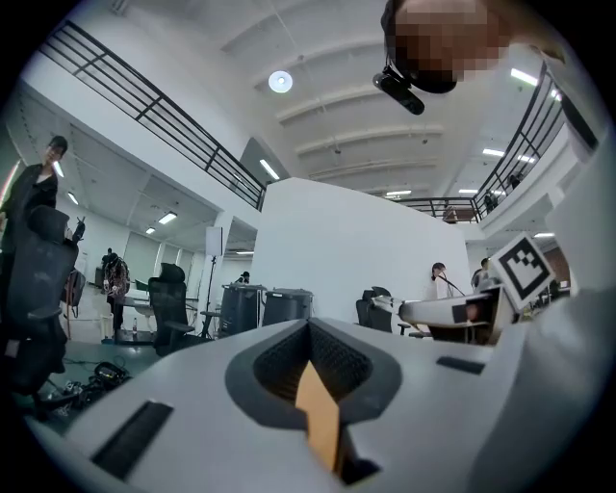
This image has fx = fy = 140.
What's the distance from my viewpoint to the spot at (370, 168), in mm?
roughly 5945 millimeters
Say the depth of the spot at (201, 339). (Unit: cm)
roughly 116.2 centimeters
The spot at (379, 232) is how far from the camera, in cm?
roughly 243.8 centimeters
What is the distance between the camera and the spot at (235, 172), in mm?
roughly 3098 millimeters
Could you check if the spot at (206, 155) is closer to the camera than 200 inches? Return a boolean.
true
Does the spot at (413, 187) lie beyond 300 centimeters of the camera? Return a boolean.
true
